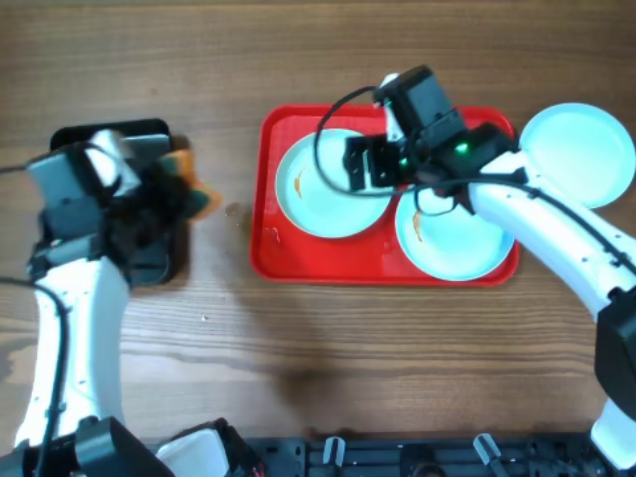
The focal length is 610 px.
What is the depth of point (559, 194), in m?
0.52
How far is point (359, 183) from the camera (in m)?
0.75
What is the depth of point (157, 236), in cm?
73.1
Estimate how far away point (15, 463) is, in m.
0.40
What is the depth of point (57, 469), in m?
0.43
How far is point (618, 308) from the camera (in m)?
0.44
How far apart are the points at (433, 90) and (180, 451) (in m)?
0.43
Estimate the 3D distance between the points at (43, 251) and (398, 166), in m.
0.38
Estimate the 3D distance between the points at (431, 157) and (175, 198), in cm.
30.6
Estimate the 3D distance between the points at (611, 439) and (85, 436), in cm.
50.7
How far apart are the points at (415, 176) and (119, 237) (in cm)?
32.0
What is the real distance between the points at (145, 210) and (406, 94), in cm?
32.3
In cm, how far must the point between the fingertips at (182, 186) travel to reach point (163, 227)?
10.3
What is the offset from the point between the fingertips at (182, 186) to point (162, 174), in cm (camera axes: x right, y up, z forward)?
1.3, 0.5, -10.2
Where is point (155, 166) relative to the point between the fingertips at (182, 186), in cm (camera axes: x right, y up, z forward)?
0.5, 1.4, -10.2
